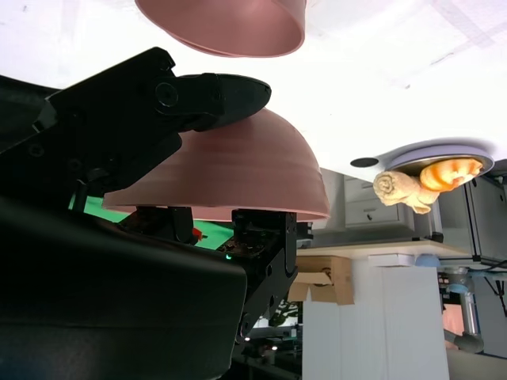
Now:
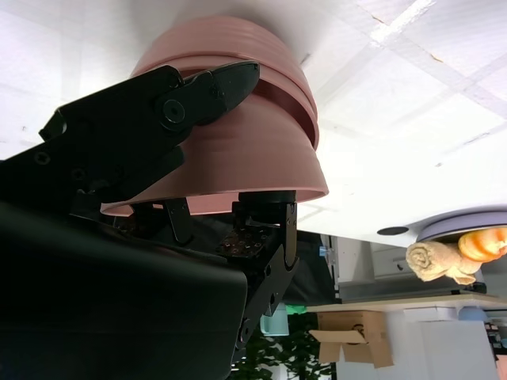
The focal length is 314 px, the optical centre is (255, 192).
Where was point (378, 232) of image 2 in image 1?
[351, 163]
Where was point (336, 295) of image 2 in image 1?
[308, 231]
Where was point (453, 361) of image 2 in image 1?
[406, 301]
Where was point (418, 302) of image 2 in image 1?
[382, 248]
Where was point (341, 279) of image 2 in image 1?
[315, 226]
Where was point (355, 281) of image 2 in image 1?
[328, 228]
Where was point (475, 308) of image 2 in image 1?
[431, 256]
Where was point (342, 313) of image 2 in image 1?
[313, 258]
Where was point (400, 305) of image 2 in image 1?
[366, 250]
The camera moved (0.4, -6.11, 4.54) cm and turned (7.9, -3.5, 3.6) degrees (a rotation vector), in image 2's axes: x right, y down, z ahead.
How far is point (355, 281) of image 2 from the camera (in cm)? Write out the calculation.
Same point in image 1: (328, 228)
Lens distortion: small
Corrected for the turn = (328, 228) rotated by (-7.9, 3.5, -3.6) degrees = (354, 268)
Parallax in y = 268 - 281 = -13 px
Pixels from centre = 268 - 192 = 76 px
Depth = (focal length * move down - pixels from centre * move ahead) / parallax = (314 * (-6.11) - 76 * 4.54) / (-13) = (-1918.54 - 345.04) / (-13) = -2263.58 / (-13) = 174.1 cm
